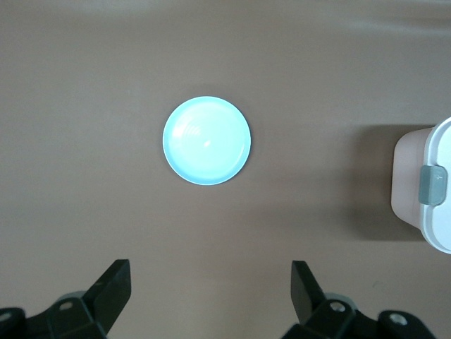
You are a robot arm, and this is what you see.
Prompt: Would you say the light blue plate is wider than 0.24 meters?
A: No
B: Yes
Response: A

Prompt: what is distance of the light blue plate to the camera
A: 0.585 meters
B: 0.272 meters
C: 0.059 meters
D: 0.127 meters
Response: A

